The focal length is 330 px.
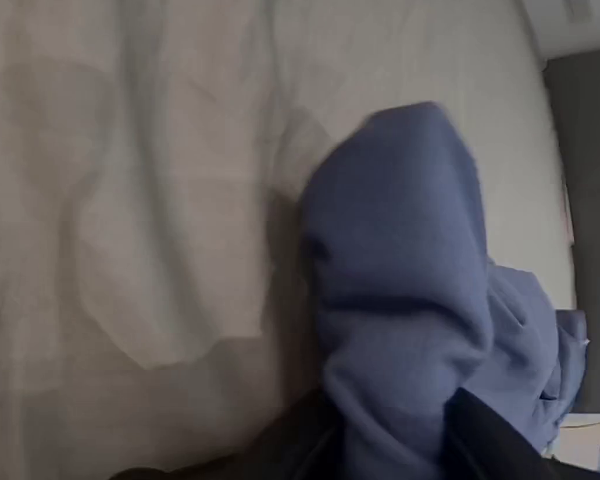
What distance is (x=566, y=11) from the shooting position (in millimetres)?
803

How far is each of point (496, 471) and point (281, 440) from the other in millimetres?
49

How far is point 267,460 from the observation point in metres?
0.064

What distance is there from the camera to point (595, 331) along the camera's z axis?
694 millimetres

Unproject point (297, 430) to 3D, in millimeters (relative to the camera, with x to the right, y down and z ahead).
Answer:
(-3, 47, 75)

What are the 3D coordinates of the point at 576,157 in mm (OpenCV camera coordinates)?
(975, -298, 864)

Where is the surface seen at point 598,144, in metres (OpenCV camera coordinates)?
(1.046, -0.348, 0.802)

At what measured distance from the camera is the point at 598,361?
2.168ft

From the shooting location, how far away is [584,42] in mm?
887

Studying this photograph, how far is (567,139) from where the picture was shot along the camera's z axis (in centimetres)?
90.7

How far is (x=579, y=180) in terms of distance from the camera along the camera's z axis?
840 millimetres

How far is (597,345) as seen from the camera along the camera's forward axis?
678 mm

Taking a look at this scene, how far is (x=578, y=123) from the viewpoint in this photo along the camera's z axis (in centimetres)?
87.9
